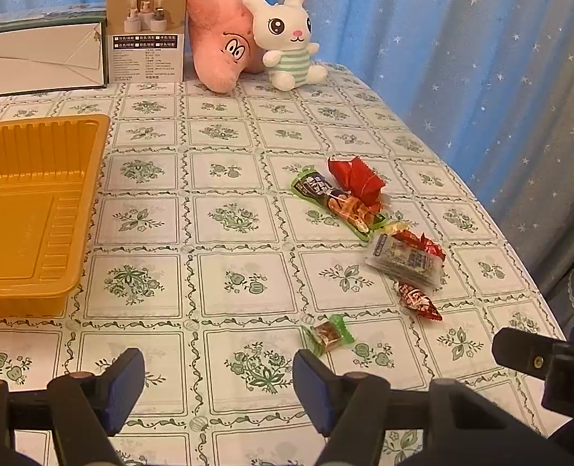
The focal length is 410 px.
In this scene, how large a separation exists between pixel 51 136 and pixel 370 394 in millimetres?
458

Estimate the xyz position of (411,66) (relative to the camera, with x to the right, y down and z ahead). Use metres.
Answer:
(0.332, -0.425, 0.950)

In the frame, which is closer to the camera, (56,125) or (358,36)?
(56,125)

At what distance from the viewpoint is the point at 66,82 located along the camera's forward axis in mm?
584

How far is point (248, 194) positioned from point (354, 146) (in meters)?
0.214

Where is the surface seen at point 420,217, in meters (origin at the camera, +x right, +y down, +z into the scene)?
(0.171, -0.022, 0.500)

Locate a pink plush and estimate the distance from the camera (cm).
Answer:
(222,46), 64.2 cm

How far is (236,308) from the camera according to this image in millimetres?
344

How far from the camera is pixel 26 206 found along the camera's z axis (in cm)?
38.0

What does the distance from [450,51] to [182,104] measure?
700mm

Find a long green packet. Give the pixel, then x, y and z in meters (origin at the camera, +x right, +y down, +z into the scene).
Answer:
(333,198), at (0.053, -0.039, 0.456)

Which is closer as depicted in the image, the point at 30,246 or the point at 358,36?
the point at 30,246

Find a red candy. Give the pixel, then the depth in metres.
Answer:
(420,299), 0.368 metres

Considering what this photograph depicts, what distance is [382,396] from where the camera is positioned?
8.7 centimetres

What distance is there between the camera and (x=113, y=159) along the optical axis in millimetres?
468

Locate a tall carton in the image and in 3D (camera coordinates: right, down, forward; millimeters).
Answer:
(147,36), at (-221, -337, 596)

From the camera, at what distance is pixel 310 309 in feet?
1.174

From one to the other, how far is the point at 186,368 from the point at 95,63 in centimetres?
54.1

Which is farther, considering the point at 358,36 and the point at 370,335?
the point at 358,36

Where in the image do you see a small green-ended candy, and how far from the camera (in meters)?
(331, 334), 0.327 meters

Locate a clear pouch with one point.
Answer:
(406, 259)

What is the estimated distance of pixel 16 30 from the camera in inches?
19.41

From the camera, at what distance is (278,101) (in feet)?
2.190
